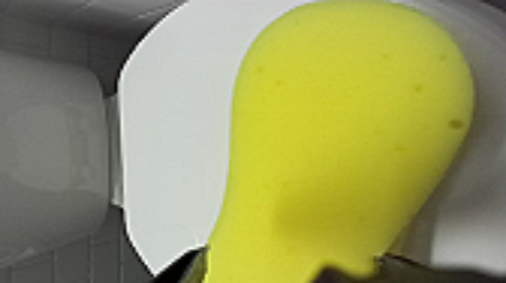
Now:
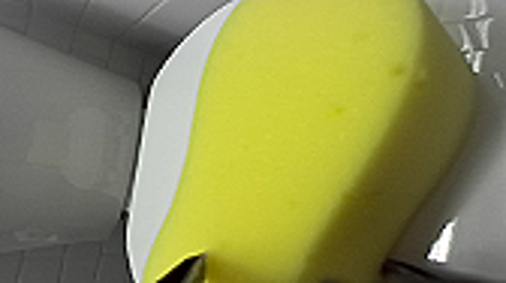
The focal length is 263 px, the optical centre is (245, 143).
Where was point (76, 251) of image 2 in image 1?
[65, 250]
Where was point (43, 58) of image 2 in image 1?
out of view
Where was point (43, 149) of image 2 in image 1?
[18, 163]
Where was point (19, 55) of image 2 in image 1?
out of view
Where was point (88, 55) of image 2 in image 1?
[25, 45]
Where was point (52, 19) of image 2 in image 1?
out of view
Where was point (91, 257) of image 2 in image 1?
[81, 252]
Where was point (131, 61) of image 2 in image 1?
[76, 46]
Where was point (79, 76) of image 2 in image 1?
[34, 78]
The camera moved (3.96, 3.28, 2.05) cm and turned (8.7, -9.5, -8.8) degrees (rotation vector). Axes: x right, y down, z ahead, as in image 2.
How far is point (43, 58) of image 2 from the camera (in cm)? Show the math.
Match in image 1: out of view, so can't triangulate
Estimated depth: about 40.3 cm
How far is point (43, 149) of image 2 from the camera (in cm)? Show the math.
Match in image 1: (18, 163)
Lens distortion: small
With the camera's turn undone = (18, 163) rotated by (-8.7, 9.5, 8.8) degrees = (80, 171)
Disparity in x = 80 - 43 = 37 px
Pixels from centre = 80 - 245 = -165 px
Depth = (focal length * move right - pixels from centre * move ahead) / disparity = (263 * 3.96 - (-165) * 2.05) / 37 = (1041.48 - (-338.25)) / 37 = 1379.73 / 37 = 37.3 cm
